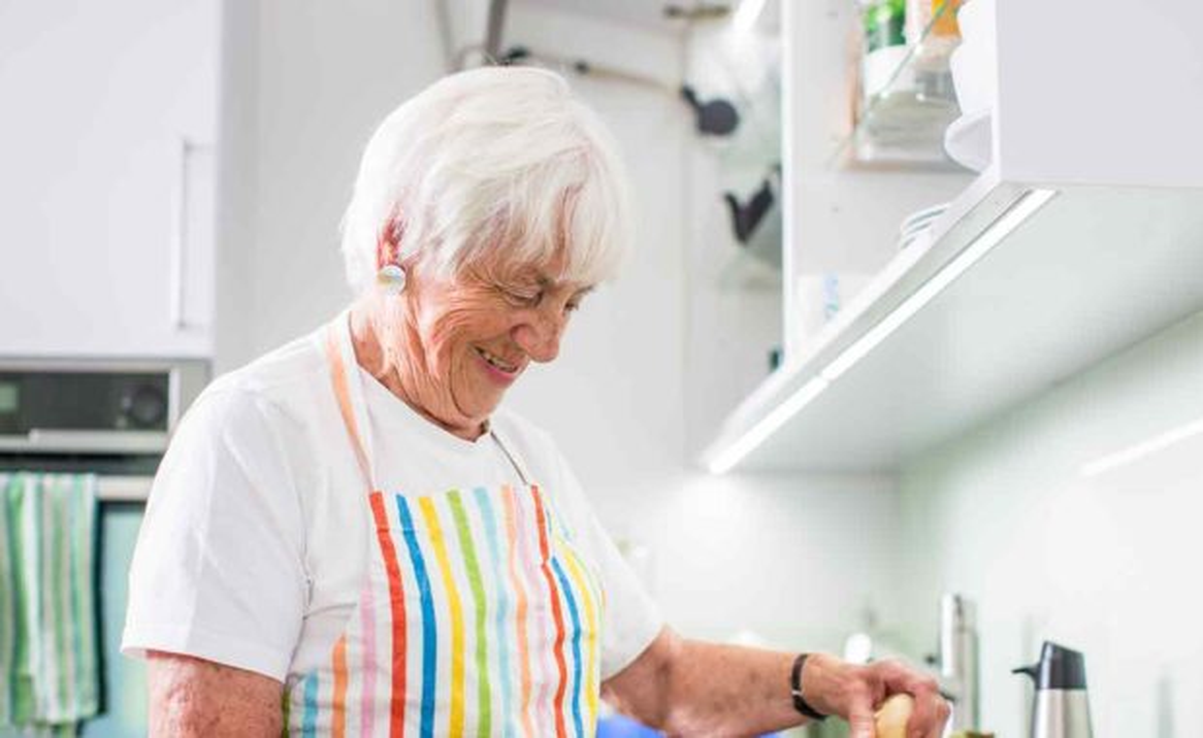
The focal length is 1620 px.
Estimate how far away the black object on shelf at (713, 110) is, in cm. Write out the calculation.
Opposite edges: (680, 94), (740, 116)
Real span across the view: about 12.6 cm
Apparent span = sqrt((740 - 680)^2 + (116 - 94)^2) = 64 px
Distance from the camera = focal length * real span / apparent span = 1620 * 12.6 / 64 = 318.9 cm
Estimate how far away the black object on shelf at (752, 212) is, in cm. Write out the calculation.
Opposite edges: (726, 191), (745, 245)
Real span across the view: about 10.6 cm
Apparent span = sqrt((745 - 726)^2 + (245 - 191)^2) = 57 px
Distance from the camera = focal length * real span / apparent span = 1620 * 10.6 / 57 = 301.3 cm
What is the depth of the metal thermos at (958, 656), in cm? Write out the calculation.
Opposite edges: (957, 593), (959, 731)
Real span across the view: about 20.1 cm
Apparent span = sqrt((959 - 957)^2 + (731 - 593)^2) = 138 px
Distance from the camera = focal length * real span / apparent span = 1620 * 20.1 / 138 = 236.0 cm
